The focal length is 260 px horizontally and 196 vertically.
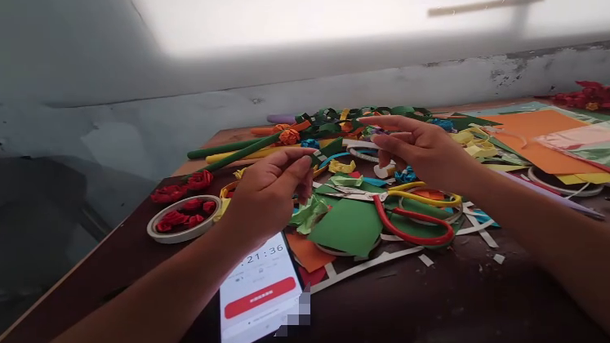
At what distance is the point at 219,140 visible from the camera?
0.694m

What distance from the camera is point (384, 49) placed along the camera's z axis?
572mm

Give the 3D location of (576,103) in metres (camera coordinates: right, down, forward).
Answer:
(0.698, -0.218, 0.512)

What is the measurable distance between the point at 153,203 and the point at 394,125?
0.407 m

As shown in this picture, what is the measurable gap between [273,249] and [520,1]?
33.90 inches

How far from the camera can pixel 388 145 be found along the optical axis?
0.273 m

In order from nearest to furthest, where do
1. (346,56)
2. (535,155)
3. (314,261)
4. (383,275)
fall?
(383,275), (314,261), (535,155), (346,56)

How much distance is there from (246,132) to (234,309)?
516mm

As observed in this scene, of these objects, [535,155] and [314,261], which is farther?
[535,155]

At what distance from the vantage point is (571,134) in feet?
1.278

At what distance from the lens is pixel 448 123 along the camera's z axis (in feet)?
1.406

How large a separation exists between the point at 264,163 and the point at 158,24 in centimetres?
61.1

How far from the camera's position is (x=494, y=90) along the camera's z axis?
25.83 inches

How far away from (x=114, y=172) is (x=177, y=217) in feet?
2.286

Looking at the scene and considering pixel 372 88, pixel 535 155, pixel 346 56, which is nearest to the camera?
pixel 535 155

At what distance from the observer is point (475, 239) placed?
28.8cm

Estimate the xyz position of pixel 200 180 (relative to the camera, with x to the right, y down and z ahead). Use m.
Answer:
(-0.169, 0.011, 0.489)

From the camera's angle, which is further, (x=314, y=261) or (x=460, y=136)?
(x=460, y=136)

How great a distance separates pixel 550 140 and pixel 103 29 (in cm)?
99.3

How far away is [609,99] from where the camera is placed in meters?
0.471

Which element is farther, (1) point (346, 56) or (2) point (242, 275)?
(1) point (346, 56)

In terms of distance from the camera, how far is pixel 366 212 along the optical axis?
1.153 ft

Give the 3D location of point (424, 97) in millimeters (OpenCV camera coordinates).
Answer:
(358, -289, 684)
